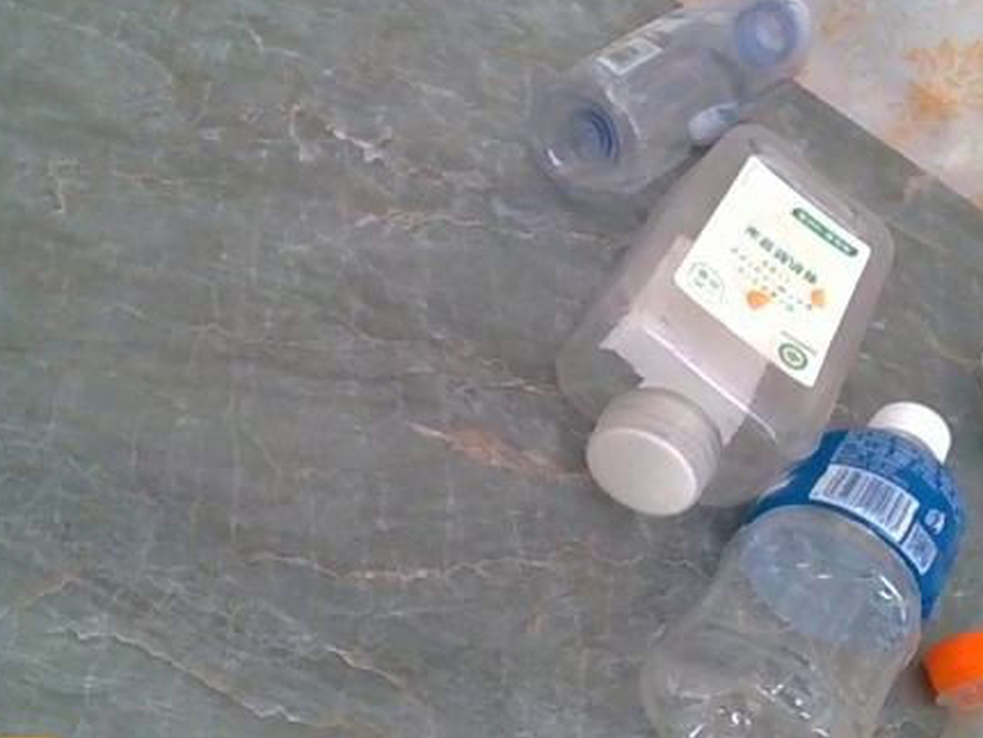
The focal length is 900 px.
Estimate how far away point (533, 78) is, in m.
0.394
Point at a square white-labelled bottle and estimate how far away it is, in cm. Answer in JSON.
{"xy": [725, 323], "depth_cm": 29.9}
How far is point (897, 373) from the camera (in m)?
0.410
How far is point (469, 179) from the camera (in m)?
0.351
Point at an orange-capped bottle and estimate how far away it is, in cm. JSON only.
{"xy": [977, 668], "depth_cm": 31.2}
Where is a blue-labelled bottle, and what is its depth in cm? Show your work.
Location: (817, 613)
Edges: (725, 549), (917, 645)
Apparent size = √((917 − 725)² + (645 − 549)²) = 215 px
Actual size ≈ 6.1 cm
Distance = focal length × actual size / apparent size = 900 × 6.1 / 215 = 25.5 cm
